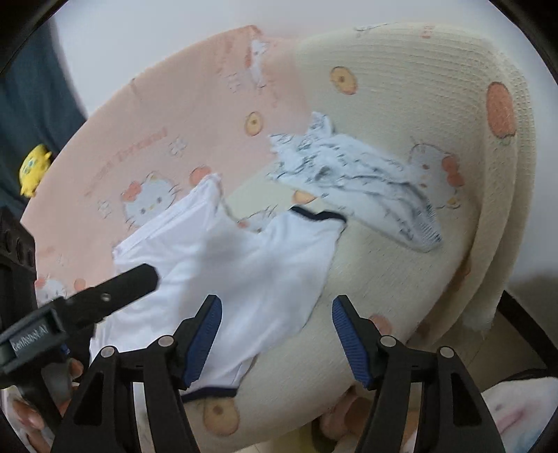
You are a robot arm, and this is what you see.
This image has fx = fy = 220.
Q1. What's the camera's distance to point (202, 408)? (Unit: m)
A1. ~0.183 m

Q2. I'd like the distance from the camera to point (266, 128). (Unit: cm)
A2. ~54.7 cm

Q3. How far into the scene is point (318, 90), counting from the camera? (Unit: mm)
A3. ~364 mm

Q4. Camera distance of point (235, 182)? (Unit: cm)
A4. ~47.0 cm

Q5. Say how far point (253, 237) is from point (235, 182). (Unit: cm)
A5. ~21.2 cm

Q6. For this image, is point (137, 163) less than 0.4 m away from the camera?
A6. No

